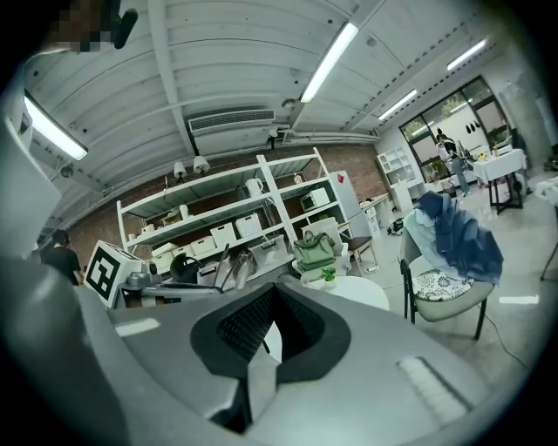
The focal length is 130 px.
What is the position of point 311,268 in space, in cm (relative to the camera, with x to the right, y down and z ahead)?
(36.2, 52.1, 131.6)

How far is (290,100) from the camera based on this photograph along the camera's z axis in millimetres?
1391

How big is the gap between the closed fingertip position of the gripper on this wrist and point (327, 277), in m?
0.544

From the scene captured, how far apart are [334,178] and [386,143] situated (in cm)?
349.6

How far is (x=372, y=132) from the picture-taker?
344.3 centimetres

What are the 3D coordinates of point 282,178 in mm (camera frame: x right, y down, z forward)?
(106, -775, 2412)

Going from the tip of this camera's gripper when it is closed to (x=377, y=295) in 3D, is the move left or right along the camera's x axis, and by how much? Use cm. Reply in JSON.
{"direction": "right", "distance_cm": 36.5}

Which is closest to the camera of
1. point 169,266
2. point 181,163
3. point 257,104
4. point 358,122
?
point 169,266

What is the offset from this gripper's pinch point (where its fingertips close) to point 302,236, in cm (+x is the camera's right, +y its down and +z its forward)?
(44.2, 24.9, 217.0)

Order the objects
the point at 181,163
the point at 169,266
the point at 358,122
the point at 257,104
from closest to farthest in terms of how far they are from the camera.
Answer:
the point at 169,266 → the point at 181,163 → the point at 257,104 → the point at 358,122

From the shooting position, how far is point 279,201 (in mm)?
1651

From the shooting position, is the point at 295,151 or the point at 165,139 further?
the point at 295,151

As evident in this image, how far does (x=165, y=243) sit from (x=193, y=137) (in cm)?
166.4

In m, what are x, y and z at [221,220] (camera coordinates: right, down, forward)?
(-0.867, 0.024, 1.976)

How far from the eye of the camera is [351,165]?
3.158m

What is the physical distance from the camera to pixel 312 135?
2413 mm

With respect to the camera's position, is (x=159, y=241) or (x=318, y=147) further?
(x=318, y=147)

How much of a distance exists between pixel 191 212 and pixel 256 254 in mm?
1292

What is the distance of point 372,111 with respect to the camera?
2180 millimetres

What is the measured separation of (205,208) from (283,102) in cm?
193.1

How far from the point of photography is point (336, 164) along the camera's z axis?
300.1 cm

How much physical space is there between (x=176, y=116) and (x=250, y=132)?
113.4 centimetres

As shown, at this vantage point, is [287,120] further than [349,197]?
Yes

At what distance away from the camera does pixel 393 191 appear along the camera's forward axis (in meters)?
3.172

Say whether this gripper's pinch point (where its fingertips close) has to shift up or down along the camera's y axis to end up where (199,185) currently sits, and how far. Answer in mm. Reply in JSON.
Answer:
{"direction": "up", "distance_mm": 469}

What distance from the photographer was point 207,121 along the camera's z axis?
4.602 feet

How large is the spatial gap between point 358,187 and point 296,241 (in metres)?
2.645
